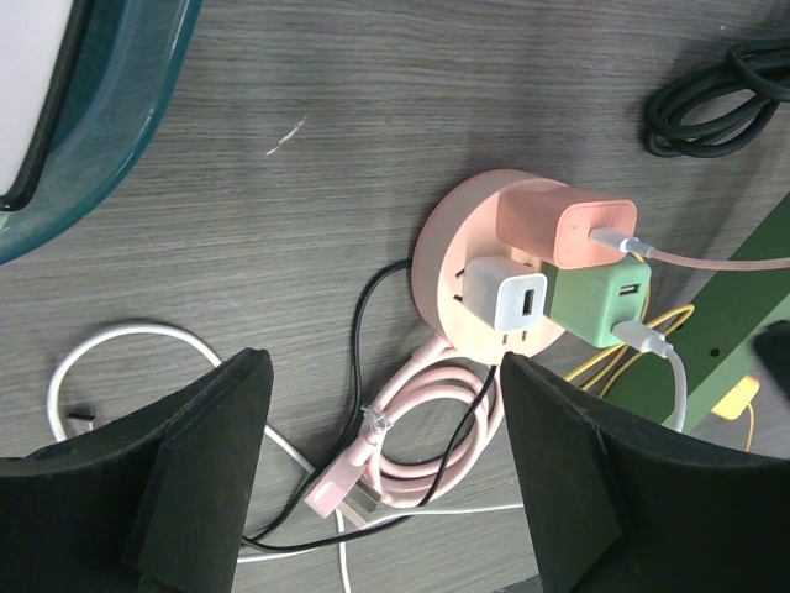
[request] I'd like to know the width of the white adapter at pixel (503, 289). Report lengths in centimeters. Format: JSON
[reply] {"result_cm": 3.6}
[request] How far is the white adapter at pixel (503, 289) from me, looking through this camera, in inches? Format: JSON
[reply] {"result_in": 8.1}
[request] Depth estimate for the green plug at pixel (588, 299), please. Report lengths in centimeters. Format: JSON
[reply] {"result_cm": 21.7}
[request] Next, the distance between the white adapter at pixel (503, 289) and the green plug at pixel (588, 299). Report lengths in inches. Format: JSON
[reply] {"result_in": 1.7}
